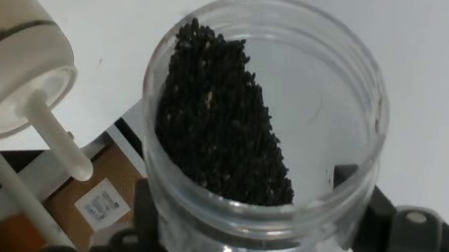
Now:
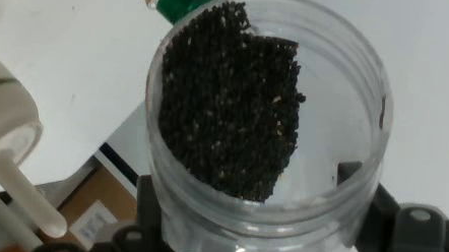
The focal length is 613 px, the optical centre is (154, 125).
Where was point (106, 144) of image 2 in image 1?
[121, 119]
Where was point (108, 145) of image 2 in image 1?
[123, 120]
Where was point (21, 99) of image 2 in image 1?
[60, 42]
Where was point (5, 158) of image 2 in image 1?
[39, 99]
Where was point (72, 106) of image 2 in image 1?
[97, 71]
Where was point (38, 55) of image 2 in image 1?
[72, 11]
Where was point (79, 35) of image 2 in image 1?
out of view
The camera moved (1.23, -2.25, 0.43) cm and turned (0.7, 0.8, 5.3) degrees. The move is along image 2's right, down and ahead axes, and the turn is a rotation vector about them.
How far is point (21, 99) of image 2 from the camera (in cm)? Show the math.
In image 1: (60, 42)
Lens distortion: small
Corrected for the turn = (60, 42) rotated by (-0.7, -0.8, -5.3) degrees = (44, 59)
Disparity in y = 59 - 99 = -40 px
Pixels from centre = 59 - 125 = -66 px
Depth = (focal length × move down - pixels from centre × move ahead) / disparity = (613 × (-2.25) - (-66) × 0.43) / (-40) = (-1379.25 - (-28.38)) / (-40) = -1350.87 / (-40) = 33.8 cm
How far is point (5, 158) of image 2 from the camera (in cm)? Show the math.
In image 1: (39, 99)
Lens distortion: small
Corrected for the turn = (39, 99) rotated by (-0.7, -0.8, -5.3) degrees = (29, 118)
Disparity in y = 118 - 158 = -40 px
Pixels from centre = 118 - 125 = -7 px
Depth = (focal length × move down - pixels from centre × move ahead) / disparity = (613 × (-2.25) - (-7) × 0.43) / (-40) = (-1379.25 - (-3.01)) / (-40) = -1376.24 / (-40) = 34.4 cm
